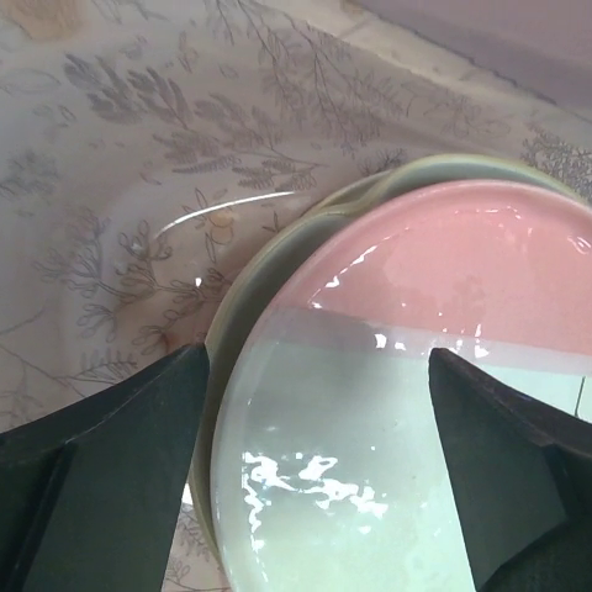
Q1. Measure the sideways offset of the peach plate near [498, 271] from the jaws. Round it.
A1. right 7 cm

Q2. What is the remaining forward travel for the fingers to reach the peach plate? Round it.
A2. 4 cm

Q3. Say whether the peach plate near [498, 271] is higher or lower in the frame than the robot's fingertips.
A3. higher

